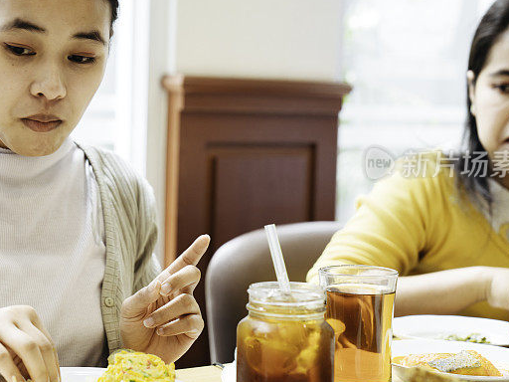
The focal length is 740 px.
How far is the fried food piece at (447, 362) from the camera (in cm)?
102.0
